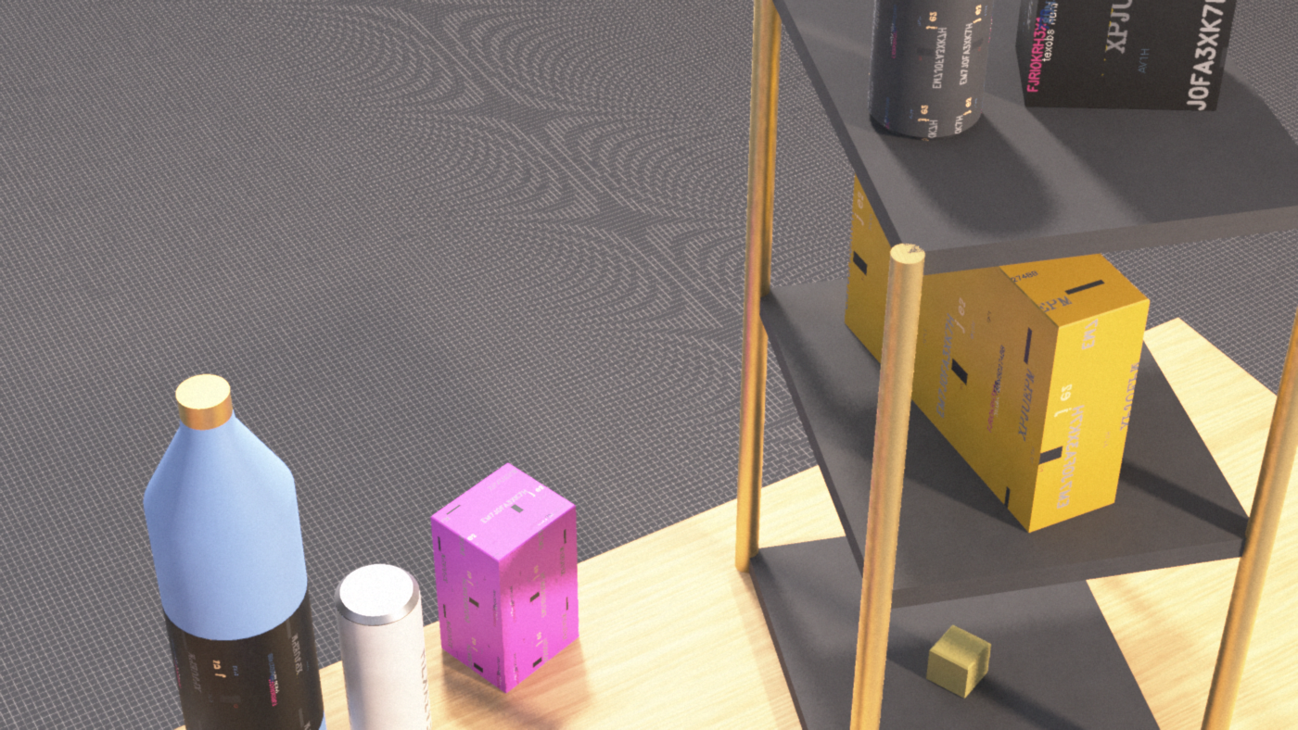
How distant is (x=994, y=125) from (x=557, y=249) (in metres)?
2.225

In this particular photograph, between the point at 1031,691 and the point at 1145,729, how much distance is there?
3.05 inches

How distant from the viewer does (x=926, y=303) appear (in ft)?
4.363

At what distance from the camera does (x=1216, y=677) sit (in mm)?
1360

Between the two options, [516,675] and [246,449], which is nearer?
[246,449]

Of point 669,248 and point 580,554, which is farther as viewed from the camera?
point 669,248

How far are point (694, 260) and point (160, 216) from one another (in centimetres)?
81.6

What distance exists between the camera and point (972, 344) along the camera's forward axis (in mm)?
1292

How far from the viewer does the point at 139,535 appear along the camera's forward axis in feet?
9.584

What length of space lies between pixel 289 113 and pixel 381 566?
2.350 m

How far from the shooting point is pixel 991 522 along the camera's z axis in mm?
1301

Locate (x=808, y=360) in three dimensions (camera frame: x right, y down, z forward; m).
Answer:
(0.098, -0.003, 1.413)

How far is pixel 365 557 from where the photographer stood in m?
2.891

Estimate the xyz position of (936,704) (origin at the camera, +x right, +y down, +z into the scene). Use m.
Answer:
(0.190, 0.224, 1.503)

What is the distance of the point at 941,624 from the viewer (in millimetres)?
1559

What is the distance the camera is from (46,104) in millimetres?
3704
